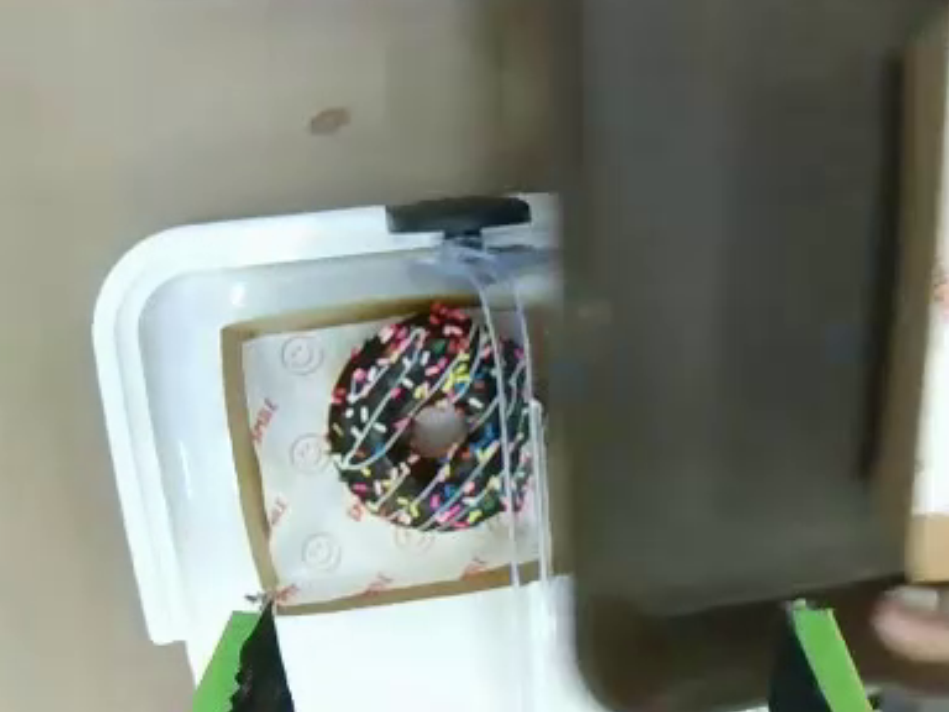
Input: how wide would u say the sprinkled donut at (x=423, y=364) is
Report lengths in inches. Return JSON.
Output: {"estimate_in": 3.2}
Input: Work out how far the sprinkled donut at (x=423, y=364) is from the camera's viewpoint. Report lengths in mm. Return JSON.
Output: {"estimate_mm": 358}
